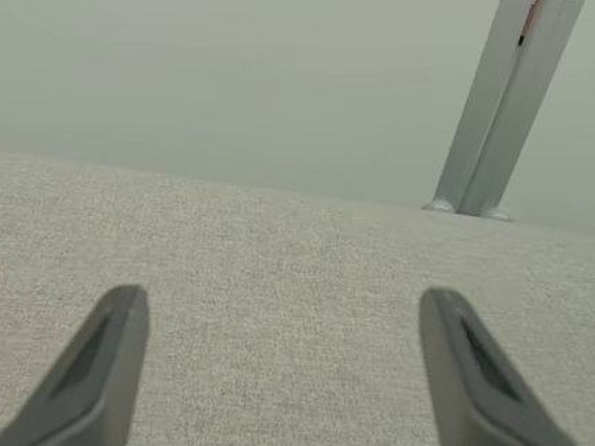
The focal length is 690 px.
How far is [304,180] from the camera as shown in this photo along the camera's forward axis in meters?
0.731

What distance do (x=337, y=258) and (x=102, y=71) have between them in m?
0.418

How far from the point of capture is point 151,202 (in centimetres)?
37.1

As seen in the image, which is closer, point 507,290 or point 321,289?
point 321,289

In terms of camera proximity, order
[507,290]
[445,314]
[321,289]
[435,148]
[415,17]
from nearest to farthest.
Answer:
[445,314] → [321,289] → [507,290] → [415,17] → [435,148]

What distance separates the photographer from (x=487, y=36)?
0.670m

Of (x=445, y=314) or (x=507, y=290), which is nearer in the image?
(x=445, y=314)

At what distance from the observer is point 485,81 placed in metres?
0.691

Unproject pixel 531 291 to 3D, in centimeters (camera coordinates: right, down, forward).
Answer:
(12.0, 3.6, 35.4)

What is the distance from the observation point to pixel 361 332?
11.47 inches

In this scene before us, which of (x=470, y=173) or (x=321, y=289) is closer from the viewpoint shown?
(x=321, y=289)

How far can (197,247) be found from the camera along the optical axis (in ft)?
1.081

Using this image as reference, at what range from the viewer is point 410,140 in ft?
2.350

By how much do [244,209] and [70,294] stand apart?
127 mm

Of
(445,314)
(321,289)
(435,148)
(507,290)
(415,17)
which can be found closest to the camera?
(445,314)

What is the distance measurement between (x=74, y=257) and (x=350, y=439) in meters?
0.151

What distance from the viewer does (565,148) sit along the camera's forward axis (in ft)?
2.391

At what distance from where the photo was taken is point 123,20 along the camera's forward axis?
64.3 cm

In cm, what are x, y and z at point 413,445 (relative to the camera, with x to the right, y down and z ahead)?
(4.1, 7.9, 23.9)

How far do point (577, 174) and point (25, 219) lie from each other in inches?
23.71

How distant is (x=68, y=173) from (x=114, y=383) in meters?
0.331

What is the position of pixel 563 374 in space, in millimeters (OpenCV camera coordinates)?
(114, 65, 293)

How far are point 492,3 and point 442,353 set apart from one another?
0.625 metres
